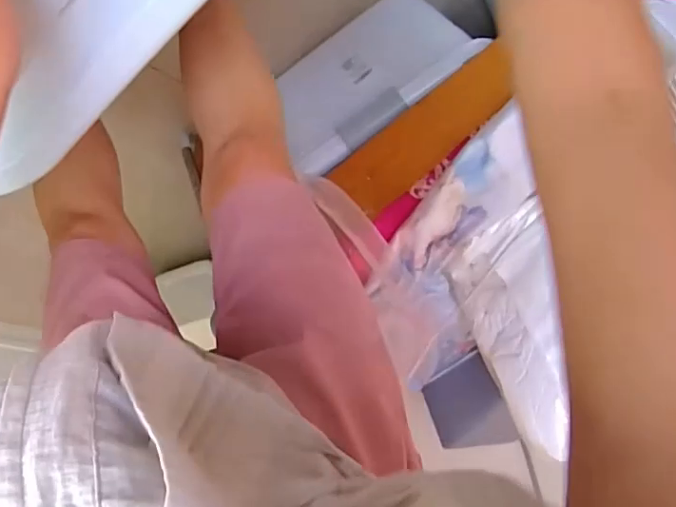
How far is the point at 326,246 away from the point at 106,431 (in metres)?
0.408

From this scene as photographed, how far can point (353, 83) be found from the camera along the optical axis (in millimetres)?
973

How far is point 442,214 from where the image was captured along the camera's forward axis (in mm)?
780

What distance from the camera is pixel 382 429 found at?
18.00 inches

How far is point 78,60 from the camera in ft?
1.342

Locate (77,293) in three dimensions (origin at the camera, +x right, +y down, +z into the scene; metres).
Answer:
(-0.261, 0.038, 0.548)

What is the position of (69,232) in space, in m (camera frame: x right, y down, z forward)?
(-0.286, -0.027, 0.582)

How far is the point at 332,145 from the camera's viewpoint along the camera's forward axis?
90.7cm

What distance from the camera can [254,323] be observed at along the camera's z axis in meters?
0.524

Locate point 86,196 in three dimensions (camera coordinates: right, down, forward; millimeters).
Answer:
(-281, -70, 620)

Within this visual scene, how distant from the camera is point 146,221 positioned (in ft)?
4.403

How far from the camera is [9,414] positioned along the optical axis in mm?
153

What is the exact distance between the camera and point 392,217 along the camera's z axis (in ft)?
2.600
